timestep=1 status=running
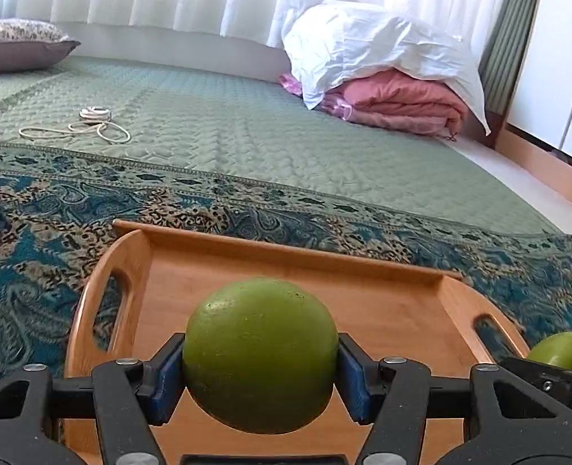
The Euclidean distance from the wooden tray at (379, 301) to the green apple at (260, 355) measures 30 cm.
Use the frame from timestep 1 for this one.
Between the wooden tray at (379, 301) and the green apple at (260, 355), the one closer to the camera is the green apple.
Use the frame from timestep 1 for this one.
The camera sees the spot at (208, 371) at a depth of 12 cm.
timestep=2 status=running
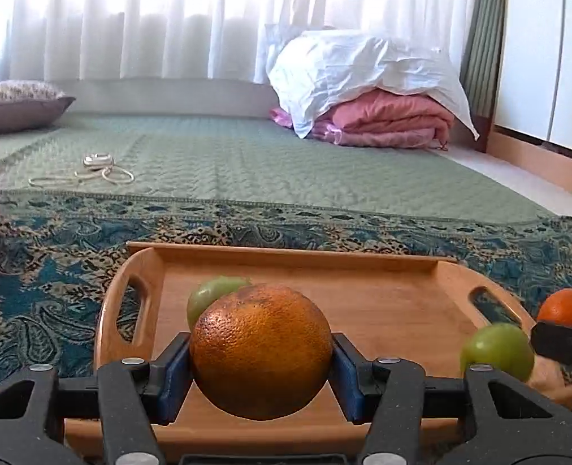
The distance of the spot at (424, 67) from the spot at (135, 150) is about 105 cm.
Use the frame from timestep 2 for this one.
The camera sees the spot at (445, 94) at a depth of 140 cm.
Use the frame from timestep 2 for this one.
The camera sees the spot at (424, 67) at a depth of 139 cm.
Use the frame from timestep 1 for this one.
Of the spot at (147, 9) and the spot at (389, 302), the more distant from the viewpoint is the spot at (147, 9).
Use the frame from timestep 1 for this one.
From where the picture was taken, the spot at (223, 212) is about 47 cm away.
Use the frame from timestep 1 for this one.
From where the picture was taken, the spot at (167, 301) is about 32 cm away.
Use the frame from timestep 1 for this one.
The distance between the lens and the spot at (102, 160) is 54 cm.
